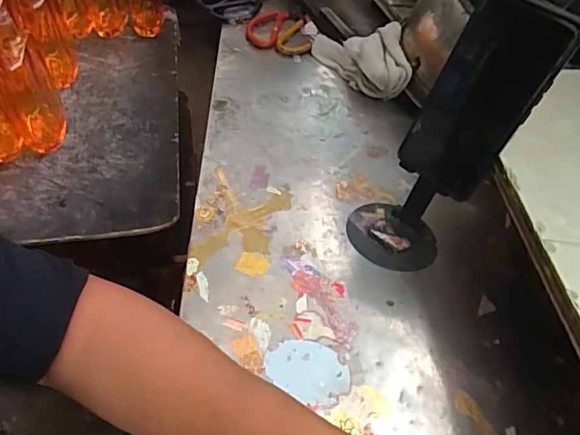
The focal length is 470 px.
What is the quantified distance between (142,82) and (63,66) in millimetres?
133

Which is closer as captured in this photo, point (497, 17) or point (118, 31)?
point (497, 17)

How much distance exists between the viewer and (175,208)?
0.601 m

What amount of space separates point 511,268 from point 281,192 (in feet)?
0.790

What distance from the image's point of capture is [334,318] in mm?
438

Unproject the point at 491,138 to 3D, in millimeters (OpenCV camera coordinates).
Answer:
(163, -65, 410)

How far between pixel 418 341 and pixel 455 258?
0.372 ft

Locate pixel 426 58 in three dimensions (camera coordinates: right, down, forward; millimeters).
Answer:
(176, -211, 642)

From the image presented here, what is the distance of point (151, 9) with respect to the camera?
2.747ft

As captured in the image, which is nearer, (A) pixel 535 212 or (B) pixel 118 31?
(A) pixel 535 212

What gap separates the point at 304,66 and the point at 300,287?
0.387m

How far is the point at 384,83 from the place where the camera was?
64.9cm

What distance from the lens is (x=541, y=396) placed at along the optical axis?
422mm

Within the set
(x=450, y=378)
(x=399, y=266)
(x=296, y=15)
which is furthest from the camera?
(x=296, y=15)

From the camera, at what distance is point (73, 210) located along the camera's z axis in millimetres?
583

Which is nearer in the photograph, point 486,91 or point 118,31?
point 486,91

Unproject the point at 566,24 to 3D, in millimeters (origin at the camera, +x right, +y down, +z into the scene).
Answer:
(186, -133, 346)

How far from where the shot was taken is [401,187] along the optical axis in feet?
1.865

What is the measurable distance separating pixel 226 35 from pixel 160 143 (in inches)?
7.90

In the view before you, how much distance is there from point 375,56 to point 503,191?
338 mm

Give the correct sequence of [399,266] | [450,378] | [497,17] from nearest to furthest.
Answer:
[497,17] → [450,378] → [399,266]

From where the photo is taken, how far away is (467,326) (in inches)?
17.92

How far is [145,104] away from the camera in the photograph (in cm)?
72.3
